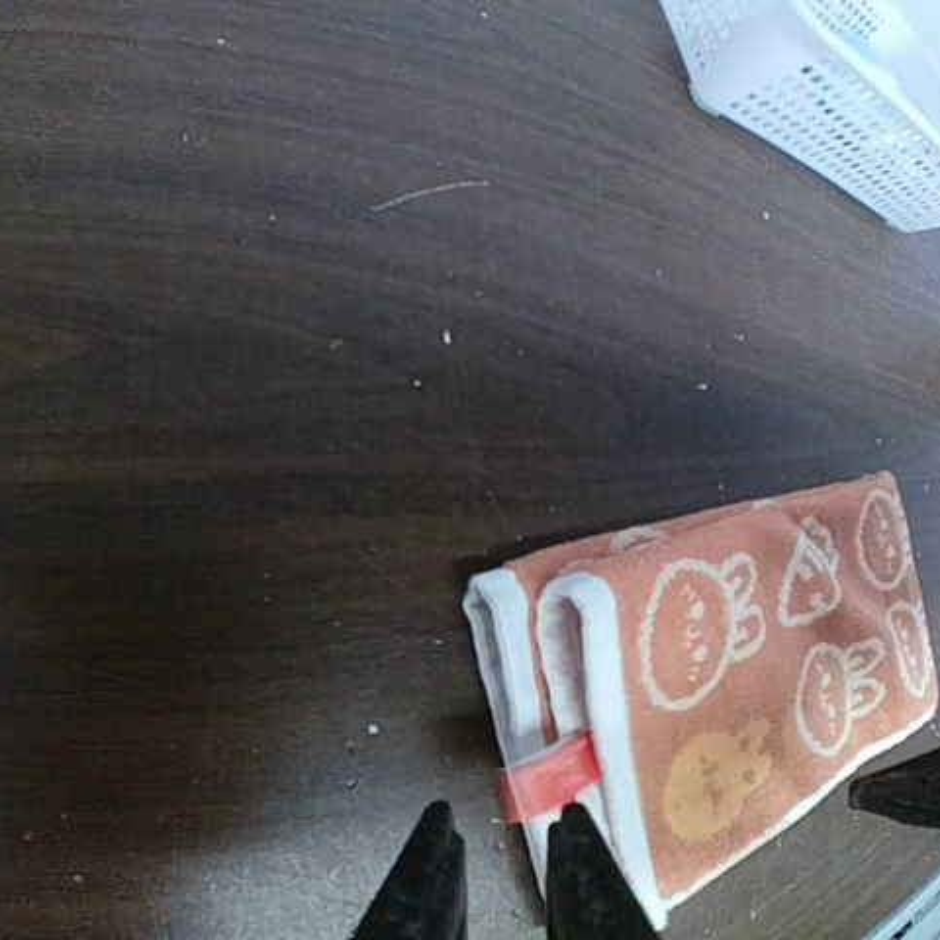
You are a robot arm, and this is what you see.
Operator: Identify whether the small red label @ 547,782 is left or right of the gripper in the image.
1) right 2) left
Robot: 1
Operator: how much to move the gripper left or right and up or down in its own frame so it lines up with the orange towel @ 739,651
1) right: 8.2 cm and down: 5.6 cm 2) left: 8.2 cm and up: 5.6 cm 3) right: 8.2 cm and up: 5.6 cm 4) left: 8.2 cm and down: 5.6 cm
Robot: 1
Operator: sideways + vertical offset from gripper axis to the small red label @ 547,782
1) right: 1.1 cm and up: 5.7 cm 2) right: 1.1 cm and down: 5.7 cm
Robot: 2
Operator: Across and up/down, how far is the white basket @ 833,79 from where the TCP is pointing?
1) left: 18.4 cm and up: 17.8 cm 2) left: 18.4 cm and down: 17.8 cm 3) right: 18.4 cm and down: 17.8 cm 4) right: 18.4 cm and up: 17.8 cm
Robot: 4
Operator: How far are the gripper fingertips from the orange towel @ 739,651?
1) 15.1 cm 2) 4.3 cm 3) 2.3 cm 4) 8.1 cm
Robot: 1
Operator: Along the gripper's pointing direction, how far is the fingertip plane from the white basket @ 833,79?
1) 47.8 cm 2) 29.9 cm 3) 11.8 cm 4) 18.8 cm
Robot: 2
